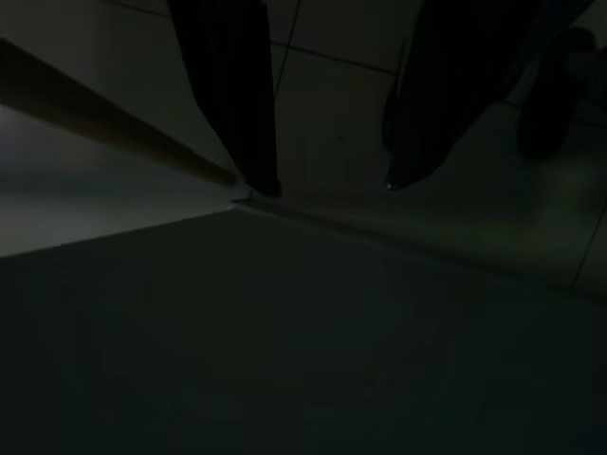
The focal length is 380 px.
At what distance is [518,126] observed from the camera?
0.61m

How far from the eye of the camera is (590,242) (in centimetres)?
62.9

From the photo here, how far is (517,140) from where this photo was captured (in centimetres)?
61.2

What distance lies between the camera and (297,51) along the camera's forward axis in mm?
631

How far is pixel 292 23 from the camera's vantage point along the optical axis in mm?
625

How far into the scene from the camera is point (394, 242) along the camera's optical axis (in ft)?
2.17

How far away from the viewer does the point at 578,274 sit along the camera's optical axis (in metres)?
0.64

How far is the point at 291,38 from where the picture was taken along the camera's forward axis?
2.063ft

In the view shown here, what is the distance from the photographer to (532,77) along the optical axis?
23.16 inches

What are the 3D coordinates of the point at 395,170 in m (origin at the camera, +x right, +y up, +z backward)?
(0.024, 0.016, -0.096)

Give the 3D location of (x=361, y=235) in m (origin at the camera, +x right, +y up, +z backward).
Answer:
(0.104, -0.005, -0.657)
